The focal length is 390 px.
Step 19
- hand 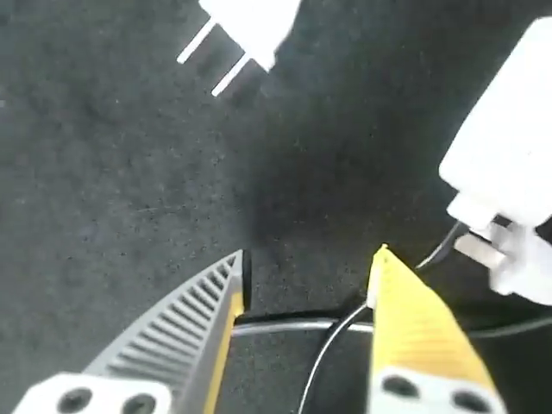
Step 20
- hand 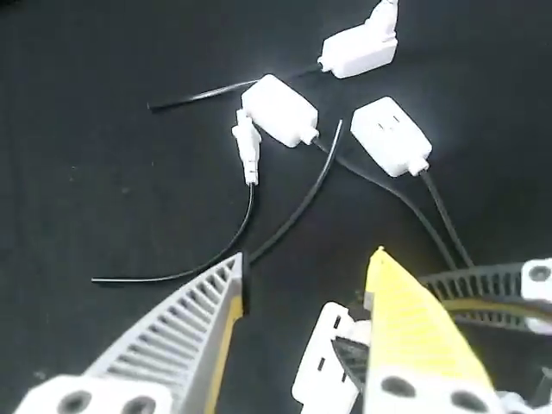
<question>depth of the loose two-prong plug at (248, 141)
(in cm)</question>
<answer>25.5 cm.</answer>
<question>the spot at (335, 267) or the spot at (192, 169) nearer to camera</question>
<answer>The spot at (335, 267).</answer>
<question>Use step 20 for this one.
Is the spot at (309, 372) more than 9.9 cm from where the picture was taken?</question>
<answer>Yes.</answer>
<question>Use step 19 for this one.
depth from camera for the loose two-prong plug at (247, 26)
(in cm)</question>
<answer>10.1 cm.</answer>
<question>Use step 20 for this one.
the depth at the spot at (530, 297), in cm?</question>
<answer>11.8 cm.</answer>
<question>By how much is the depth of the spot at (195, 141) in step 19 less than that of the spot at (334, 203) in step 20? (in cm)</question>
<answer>12.5 cm.</answer>
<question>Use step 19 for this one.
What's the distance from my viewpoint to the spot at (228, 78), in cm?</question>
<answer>11.5 cm.</answer>
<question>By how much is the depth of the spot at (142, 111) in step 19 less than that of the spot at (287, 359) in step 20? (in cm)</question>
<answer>8.7 cm.</answer>
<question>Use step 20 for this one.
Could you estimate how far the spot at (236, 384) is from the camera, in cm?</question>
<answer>20.3 cm.</answer>
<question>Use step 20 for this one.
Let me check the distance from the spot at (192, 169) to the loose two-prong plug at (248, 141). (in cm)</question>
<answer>4.3 cm.</answer>
